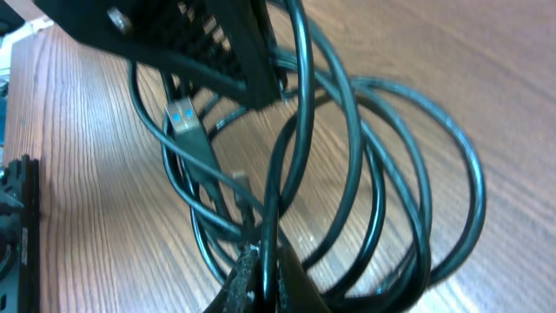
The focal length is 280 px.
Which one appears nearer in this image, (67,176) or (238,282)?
(238,282)

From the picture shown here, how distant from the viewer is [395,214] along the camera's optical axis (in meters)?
0.267

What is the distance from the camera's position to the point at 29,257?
1.036 feet

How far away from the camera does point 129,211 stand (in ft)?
1.099

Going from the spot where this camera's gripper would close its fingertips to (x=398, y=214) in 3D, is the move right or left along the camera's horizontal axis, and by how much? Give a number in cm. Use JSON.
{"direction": "right", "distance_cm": 11.7}

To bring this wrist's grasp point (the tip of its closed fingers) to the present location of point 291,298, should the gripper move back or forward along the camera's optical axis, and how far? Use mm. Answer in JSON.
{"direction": "back", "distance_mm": 35}

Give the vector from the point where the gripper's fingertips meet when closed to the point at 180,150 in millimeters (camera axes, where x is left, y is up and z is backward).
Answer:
(42, 37, -29)

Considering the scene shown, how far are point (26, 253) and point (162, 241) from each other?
0.518 feet

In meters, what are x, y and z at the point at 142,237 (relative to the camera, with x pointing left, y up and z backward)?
(0.149, -0.093, -0.314)

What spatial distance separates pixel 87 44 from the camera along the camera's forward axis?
101mm

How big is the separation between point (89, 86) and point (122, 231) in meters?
0.300

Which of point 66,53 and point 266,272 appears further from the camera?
point 66,53

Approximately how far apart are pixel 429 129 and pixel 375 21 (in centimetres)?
19.9

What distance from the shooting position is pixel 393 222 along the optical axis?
10.41 inches

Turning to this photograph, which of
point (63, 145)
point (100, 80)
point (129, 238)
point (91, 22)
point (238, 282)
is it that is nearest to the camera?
point (238, 282)

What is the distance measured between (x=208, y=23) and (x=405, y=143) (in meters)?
0.246

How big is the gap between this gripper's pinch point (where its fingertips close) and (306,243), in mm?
187

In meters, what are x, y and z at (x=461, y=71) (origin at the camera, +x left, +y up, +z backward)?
(-0.222, 0.099, -0.333)

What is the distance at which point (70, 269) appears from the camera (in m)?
0.313

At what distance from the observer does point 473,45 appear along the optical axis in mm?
349

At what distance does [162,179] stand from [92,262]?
116 mm

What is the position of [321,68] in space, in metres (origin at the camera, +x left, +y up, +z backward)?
(-0.062, 0.117, -0.379)

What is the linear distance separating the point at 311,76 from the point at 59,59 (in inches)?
25.72

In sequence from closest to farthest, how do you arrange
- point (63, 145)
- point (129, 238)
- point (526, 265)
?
point (526, 265)
point (129, 238)
point (63, 145)

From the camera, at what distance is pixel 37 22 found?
630 mm

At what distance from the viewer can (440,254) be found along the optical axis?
24.3 cm
